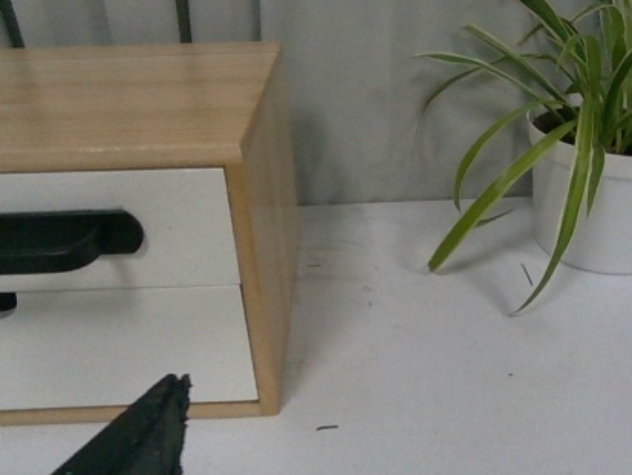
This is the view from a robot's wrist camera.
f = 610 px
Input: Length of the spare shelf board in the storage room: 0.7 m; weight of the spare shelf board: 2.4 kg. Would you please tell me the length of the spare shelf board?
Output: 0.7 m
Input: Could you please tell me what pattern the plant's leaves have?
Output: Green with pale lengthwise stripes
Input: For this image, determine the depth of the spot at pixel (9, 298). Measure in millimetres. Answer in JSON.
Output: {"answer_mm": 390}
Input: does the spot at pixel (317, 57) sit closer to the lens than the white pot at (622, 175) does
Answer in JSON.
Output: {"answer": false}
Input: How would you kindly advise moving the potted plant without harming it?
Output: Please grip it gently by the pot and keep clear of the long, delicate leaves.
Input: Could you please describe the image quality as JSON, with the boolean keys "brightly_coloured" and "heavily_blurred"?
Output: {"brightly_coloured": false, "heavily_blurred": false}
